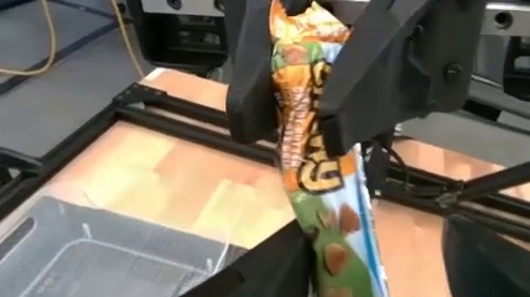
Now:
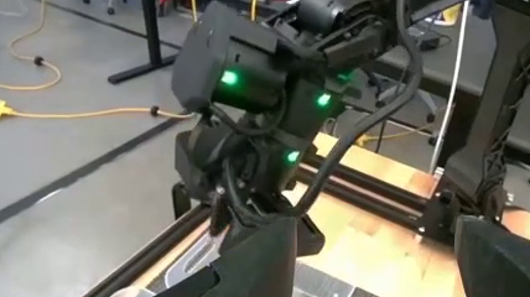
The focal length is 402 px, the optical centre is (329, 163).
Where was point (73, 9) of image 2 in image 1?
out of view
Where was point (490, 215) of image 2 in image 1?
[379, 148]
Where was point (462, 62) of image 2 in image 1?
out of view
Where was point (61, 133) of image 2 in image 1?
out of view
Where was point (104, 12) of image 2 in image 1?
out of view
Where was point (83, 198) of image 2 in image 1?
out of view
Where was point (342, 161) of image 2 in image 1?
[213, 104]
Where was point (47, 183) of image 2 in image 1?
out of view
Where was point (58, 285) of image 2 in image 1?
out of view
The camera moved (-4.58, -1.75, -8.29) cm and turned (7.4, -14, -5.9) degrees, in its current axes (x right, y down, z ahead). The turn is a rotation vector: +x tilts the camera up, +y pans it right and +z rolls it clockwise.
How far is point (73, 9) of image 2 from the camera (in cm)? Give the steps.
Match in image 1: out of view, so can't triangulate
Depth ≈ 376.1 cm
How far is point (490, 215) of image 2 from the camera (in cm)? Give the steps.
Match in image 1: (379, 148)
Lens distortion: small
With the camera's turn undone = (379, 148) rotated by (-7.4, 14, 5.9) degrees = (483, 212)
Shift in x = 483 - 490 = -7 px, too small to triangulate
Depth ≈ 61.5 cm
